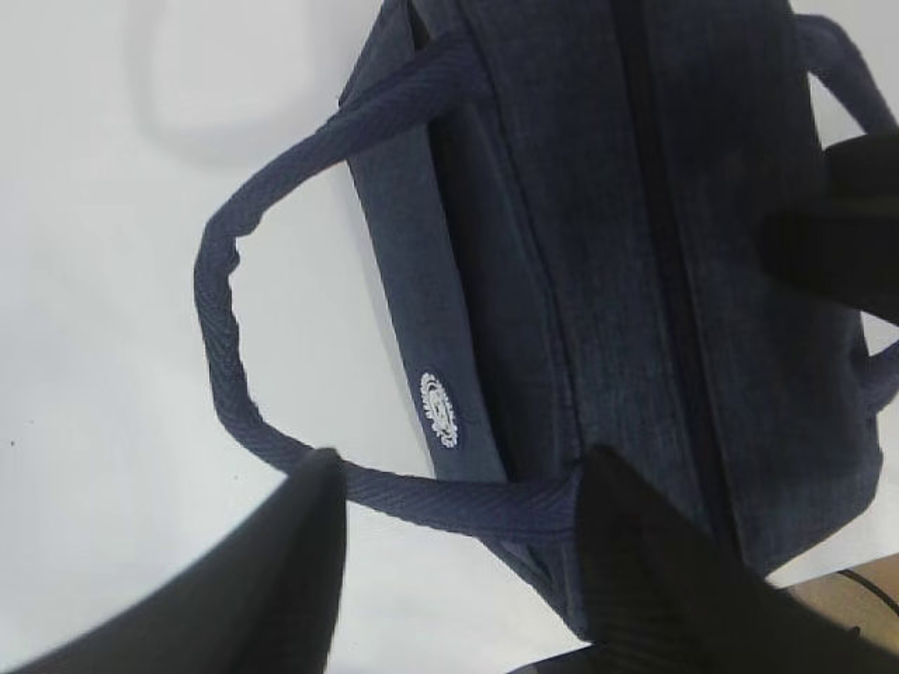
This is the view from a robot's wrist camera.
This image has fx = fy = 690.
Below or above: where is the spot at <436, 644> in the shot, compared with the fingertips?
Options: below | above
below
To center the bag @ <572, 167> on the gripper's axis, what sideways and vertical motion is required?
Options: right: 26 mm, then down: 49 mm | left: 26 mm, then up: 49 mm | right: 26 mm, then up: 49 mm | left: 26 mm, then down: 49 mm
right: 26 mm, then up: 49 mm
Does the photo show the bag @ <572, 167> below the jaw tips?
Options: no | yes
no
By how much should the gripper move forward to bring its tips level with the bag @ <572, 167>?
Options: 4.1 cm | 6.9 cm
6.9 cm
